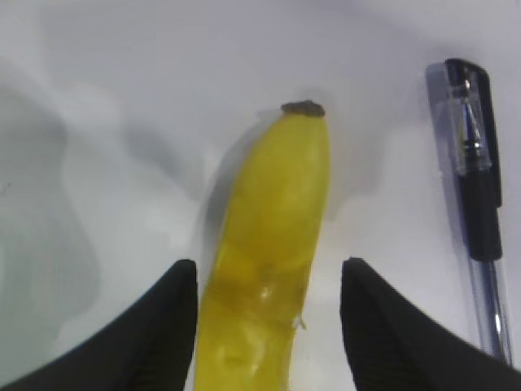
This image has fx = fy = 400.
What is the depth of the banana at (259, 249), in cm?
13.1
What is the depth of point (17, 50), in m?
0.162
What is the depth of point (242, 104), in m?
0.150
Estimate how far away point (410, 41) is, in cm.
13.5
